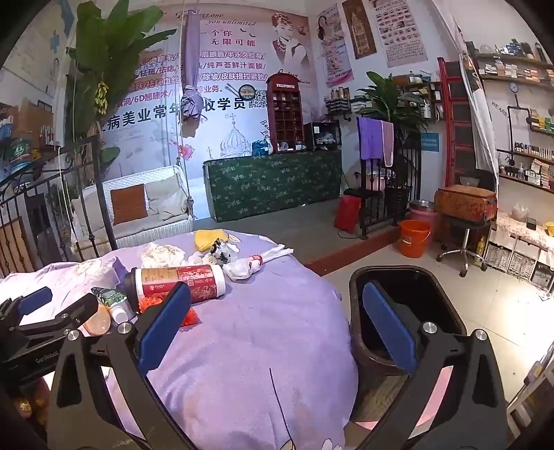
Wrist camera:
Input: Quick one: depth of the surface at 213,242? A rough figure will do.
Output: Roughly 554 millimetres from the viewpoint.
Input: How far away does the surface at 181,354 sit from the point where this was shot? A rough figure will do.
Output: Close to 220 millimetres.
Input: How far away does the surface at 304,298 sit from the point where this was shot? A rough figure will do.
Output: Depth: 330 millimetres.
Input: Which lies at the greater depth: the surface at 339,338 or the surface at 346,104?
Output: It would be the surface at 346,104.
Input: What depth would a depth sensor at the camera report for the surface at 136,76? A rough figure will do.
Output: It's about 1822 millimetres away.
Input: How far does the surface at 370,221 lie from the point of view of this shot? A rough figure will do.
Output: Depth: 1717 millimetres.
